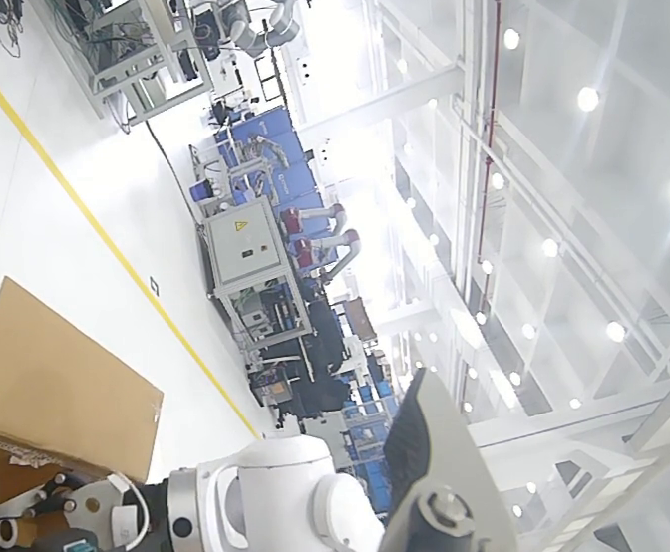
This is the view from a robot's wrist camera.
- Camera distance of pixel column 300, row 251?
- 5.04 m
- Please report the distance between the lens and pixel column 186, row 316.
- 3.69 m
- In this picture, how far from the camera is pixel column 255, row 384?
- 5.11 m
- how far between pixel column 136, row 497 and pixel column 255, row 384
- 4.94 m
